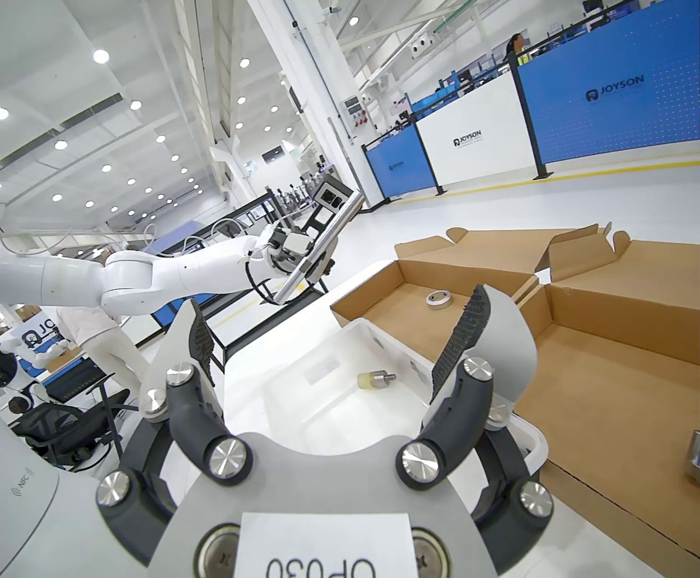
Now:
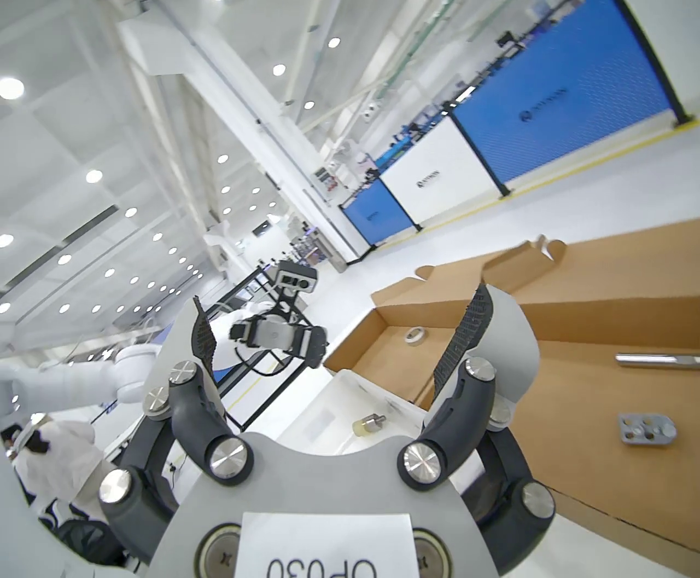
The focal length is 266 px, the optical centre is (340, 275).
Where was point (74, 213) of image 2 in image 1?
[77, 94]
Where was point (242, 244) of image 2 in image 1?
[249, 167]
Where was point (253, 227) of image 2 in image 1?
[264, 151]
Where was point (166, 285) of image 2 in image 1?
[164, 194]
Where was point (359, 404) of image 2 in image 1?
[369, 357]
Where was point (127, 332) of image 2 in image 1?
[120, 234]
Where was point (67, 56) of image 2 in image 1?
out of view
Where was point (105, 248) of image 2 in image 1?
[106, 140]
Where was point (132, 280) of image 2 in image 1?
[129, 181]
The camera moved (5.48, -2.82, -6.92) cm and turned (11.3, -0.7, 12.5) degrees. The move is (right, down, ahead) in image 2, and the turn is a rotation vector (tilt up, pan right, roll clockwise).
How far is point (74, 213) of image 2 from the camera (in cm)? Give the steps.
Match in image 1: (77, 94)
Lens distortion: too large to triangulate
Estimated depth ≈ 383.1 cm
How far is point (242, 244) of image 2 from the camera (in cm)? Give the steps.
Match in image 1: (249, 167)
Lens distortion: small
Without the rotation = (249, 167) rotated by (-11.3, 0.7, -12.5) degrees = (242, 244)
Disparity in x = 242 - 242 = 0 px, too small to triangulate
Estimated depth ≈ 582.2 cm
